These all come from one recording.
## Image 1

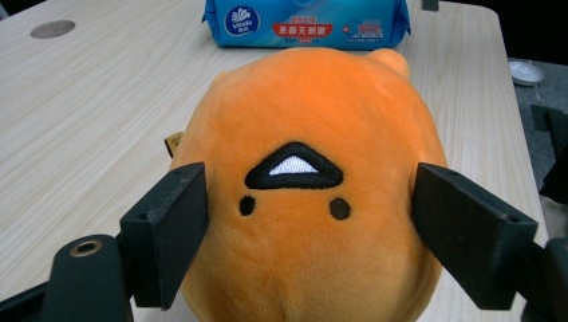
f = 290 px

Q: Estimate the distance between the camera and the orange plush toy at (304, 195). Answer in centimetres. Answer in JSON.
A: {"result_cm": 9}
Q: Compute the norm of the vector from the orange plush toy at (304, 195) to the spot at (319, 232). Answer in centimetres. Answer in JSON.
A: {"result_cm": 1}
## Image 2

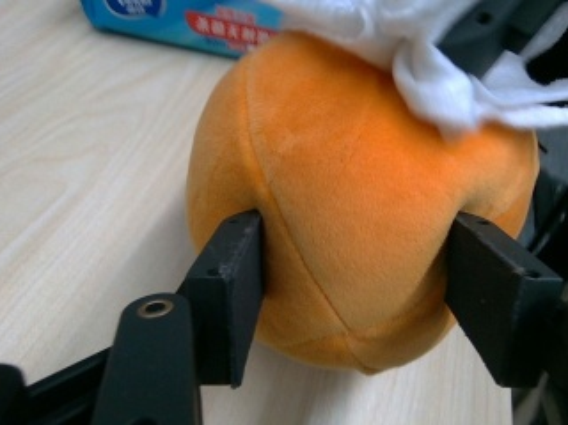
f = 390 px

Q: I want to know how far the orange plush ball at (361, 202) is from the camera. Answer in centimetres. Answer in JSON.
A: {"result_cm": 9}
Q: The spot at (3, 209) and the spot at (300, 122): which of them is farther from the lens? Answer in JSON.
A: {"result": "spot at (3, 209)"}
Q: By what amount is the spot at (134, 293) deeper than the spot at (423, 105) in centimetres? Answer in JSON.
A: {"result_cm": 8}
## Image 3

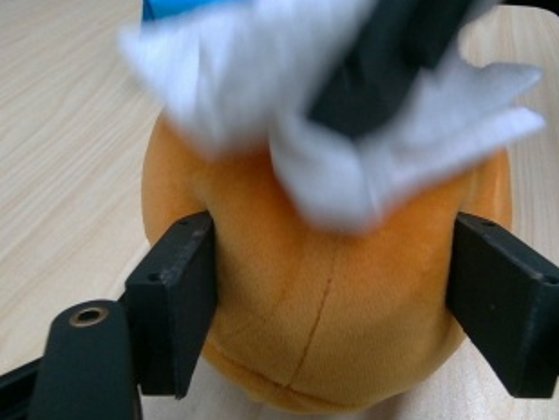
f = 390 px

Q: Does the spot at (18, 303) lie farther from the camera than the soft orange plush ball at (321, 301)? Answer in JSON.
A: {"result": true}
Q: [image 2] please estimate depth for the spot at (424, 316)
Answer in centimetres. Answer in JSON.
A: {"result_cm": 9}
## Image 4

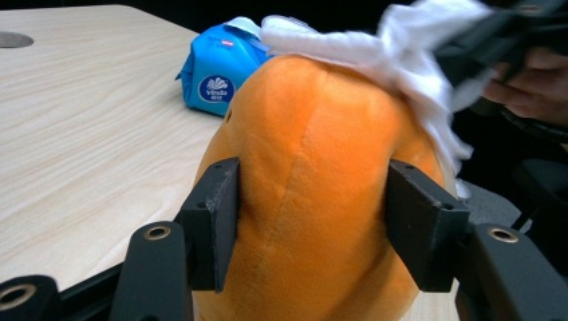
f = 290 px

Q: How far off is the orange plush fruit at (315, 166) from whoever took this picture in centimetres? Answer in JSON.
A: {"result_cm": 8}
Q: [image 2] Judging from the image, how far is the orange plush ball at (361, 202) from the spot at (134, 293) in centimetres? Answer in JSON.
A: {"result_cm": 12}
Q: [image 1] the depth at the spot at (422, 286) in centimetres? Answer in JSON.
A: {"result_cm": 9}
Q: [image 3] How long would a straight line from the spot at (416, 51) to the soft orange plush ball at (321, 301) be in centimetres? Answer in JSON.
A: {"result_cm": 5}
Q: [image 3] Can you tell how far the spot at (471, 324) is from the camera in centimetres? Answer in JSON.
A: {"result_cm": 8}
